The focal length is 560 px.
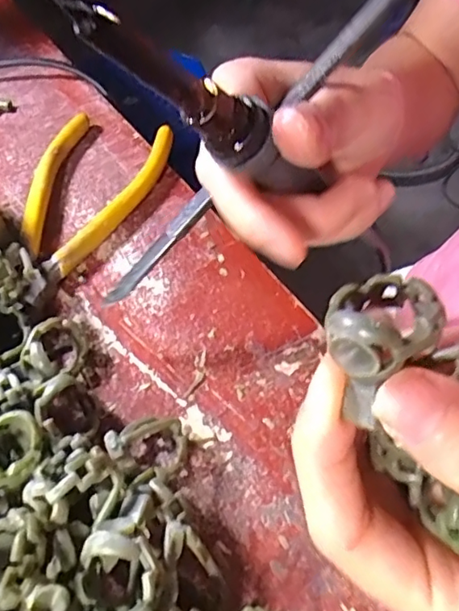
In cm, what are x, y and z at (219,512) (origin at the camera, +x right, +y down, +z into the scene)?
(-0.3, 6.9, 19.1)

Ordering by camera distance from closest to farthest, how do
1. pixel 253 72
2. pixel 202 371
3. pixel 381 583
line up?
1. pixel 381 583
2. pixel 253 72
3. pixel 202 371

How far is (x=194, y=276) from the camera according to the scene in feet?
0.828

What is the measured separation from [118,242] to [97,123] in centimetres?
9.9

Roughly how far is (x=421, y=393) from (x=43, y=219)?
0.678 feet

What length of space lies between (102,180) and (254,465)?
168mm

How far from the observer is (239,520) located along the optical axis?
18.9cm

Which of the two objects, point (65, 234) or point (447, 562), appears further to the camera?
point (65, 234)

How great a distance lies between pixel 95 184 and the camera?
28.9 cm

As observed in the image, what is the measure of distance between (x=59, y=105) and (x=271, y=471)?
0.821 ft

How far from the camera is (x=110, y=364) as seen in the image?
0.225 meters

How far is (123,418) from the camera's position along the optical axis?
0.211 metres

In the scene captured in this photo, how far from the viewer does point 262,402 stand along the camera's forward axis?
215 millimetres

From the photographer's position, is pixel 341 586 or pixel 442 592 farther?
pixel 341 586

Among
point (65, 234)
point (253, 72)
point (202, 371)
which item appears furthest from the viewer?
point (65, 234)

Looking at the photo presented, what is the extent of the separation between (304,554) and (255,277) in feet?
0.375

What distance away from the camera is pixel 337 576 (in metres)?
0.179

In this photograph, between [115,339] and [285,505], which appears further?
[115,339]

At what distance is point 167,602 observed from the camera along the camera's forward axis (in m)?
0.154

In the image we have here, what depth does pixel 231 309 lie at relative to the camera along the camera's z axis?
9.48 inches

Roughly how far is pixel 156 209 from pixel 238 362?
3.77 inches

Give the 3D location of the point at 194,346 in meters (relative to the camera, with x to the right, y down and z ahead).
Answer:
(-0.014, 0.016, 0.230)

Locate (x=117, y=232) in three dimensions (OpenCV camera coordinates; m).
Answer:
(-0.053, -0.035, 0.266)
